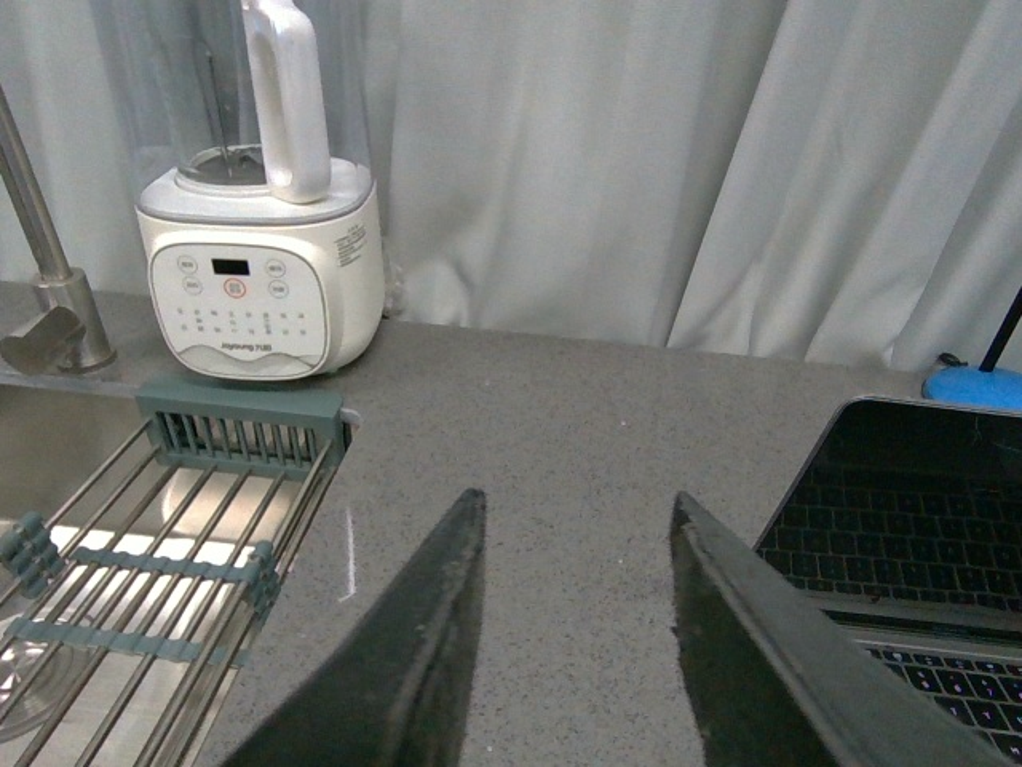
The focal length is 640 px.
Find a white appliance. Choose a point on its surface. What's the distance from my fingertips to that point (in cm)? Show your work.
Where the fingertips would meet: pixel (575, 508), depth ≈ 10.2 cm
White appliance: pixel (261, 232), depth ≈ 52.8 cm
Ahead = object depth - fingertip depth = 52.8 - 10.2 = 42.6 cm
Right of the fingertips ≈ -21.8 cm
Down from the fingertips ≈ -15.2 cm
Straight-line distance = sqrt(ahead^2 + right^2 + down^2) = sqrt(42.6^2 + (-21.8)^2 + (-15.2)^2) = 50.2 cm
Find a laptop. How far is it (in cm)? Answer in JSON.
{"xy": [911, 478], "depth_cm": 31.8}
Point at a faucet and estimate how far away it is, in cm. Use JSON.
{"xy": [66, 336], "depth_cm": 58.4}
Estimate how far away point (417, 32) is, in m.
0.604
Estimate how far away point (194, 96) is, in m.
0.574
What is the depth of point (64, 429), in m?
0.615
